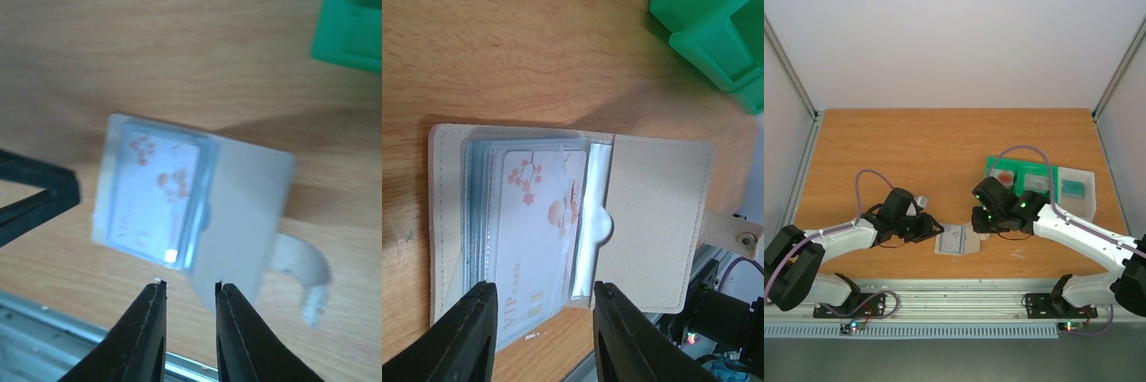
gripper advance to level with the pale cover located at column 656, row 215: 0.078 metres
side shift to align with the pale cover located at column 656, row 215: right by 0.061 metres
